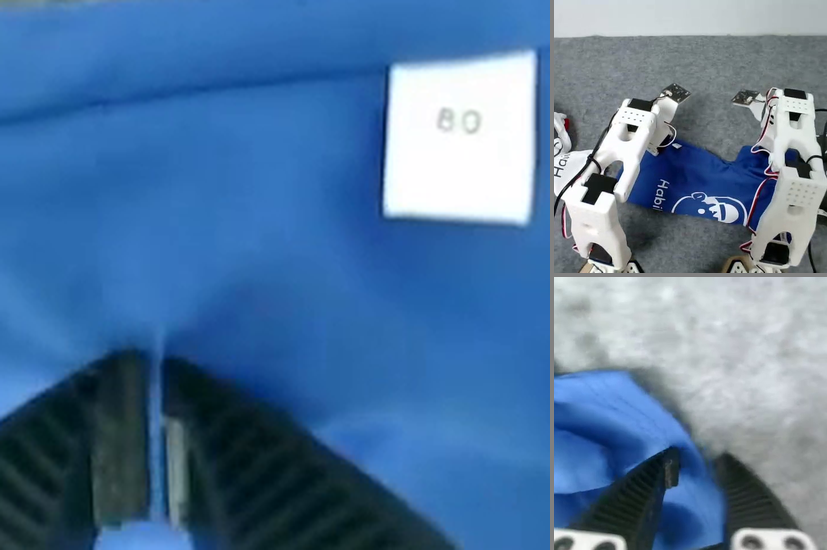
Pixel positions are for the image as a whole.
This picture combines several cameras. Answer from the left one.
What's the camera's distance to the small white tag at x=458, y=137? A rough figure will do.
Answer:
Its depth is about 11 cm.
